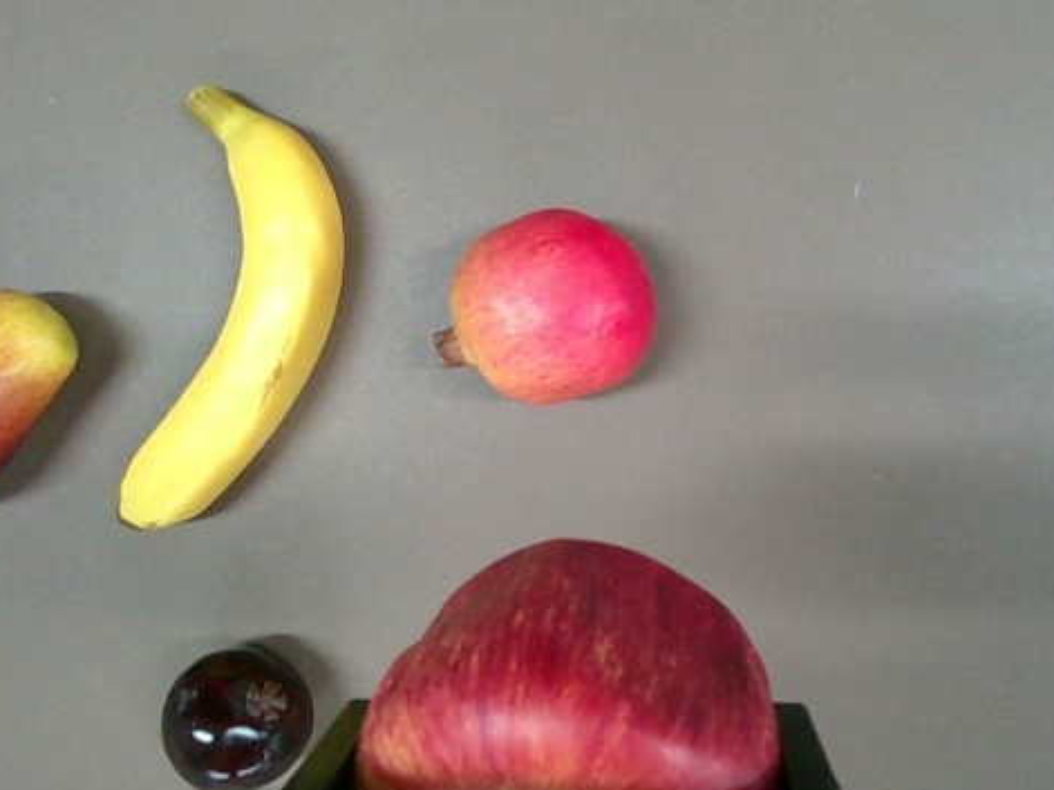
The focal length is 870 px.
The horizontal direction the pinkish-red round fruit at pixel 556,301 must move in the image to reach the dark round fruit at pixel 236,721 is left.
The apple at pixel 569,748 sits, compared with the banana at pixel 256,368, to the right in the photo.
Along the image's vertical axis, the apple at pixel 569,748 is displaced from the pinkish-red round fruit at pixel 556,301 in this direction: down.
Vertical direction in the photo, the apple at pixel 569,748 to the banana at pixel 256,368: up.
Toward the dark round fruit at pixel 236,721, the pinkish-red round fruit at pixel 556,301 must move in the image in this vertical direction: down.
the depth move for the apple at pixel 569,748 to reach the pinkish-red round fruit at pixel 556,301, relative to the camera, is farther
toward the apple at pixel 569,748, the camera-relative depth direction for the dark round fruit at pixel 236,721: closer
